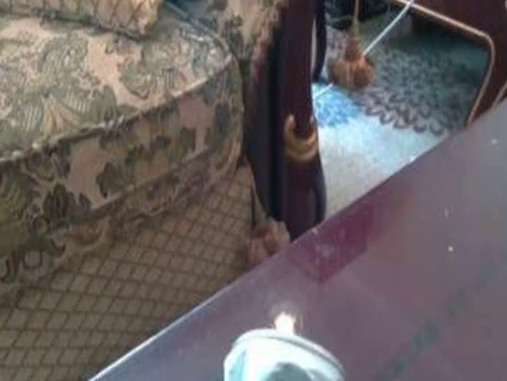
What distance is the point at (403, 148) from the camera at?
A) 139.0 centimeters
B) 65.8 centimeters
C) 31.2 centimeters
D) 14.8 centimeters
A
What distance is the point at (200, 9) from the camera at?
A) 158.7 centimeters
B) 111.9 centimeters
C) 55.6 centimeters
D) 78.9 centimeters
D
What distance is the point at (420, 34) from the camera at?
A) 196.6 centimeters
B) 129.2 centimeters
A
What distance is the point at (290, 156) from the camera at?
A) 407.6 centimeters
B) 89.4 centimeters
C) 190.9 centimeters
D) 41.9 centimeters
B
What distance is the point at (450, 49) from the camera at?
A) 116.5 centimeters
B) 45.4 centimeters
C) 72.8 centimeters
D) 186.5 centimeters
D
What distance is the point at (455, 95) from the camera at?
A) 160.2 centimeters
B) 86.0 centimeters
A
